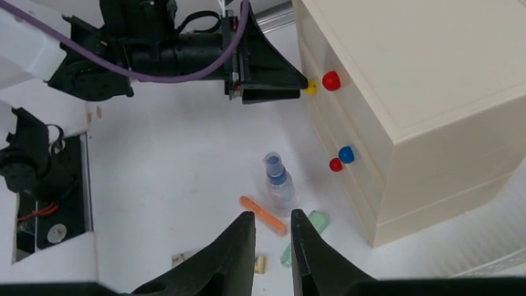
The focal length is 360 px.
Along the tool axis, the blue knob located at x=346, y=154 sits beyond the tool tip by 19 centimetres.
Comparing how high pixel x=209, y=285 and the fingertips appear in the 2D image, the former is lower.
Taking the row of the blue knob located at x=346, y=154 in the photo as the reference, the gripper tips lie below it.
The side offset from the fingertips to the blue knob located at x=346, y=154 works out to 7 centimetres right.
